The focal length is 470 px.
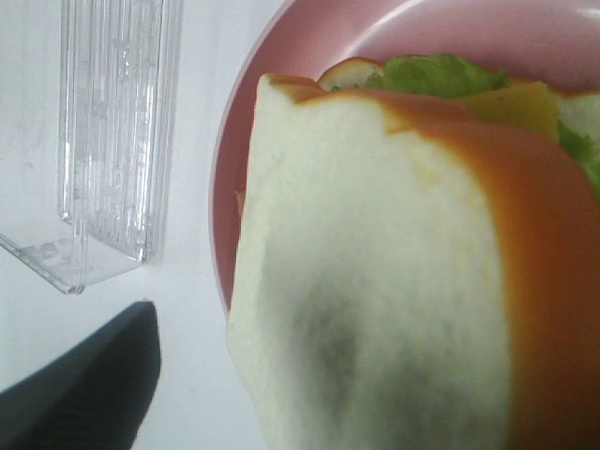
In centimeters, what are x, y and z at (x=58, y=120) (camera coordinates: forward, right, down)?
(35.5, -18.1, -6.5)

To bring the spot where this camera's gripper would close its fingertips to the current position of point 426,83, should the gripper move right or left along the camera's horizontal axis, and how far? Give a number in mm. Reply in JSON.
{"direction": "right", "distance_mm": 39}

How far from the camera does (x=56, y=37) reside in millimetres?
345

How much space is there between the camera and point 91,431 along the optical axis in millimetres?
85

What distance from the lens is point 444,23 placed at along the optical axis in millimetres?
156

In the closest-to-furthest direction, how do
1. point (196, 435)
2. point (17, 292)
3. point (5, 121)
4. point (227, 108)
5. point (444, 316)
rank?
point (444, 316)
point (227, 108)
point (196, 435)
point (5, 121)
point (17, 292)

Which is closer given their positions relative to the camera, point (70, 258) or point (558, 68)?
point (558, 68)

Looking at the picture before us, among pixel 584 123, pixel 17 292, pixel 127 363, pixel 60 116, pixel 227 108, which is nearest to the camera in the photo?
pixel 127 363

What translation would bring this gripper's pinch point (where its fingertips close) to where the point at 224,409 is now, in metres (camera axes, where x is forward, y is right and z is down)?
(0.148, -0.043, 0.083)

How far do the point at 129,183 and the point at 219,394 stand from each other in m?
0.142

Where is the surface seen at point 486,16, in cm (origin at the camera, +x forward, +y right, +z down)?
(14.8, 5.8, -6.0)

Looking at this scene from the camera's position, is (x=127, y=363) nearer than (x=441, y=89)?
Yes

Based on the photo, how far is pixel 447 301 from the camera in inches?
2.86

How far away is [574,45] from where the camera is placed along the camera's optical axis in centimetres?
13.6

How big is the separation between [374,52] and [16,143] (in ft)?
1.117

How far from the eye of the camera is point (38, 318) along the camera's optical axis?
0.427 m

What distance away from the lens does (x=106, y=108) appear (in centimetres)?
31.3

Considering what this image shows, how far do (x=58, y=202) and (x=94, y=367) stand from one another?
1.058 ft

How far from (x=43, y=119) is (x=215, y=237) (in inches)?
9.73

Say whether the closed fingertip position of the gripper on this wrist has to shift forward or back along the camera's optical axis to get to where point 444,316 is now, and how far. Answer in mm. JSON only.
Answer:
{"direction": "back", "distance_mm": 47}

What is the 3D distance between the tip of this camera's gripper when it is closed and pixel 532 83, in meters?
0.092

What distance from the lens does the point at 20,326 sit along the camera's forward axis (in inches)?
18.03

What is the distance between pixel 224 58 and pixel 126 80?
8.7cm

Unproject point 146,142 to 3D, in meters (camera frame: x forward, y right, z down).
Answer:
(0.288, -0.094, -0.040)

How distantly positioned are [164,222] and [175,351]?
0.264ft

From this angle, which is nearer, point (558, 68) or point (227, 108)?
point (558, 68)

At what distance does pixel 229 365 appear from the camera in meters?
0.261
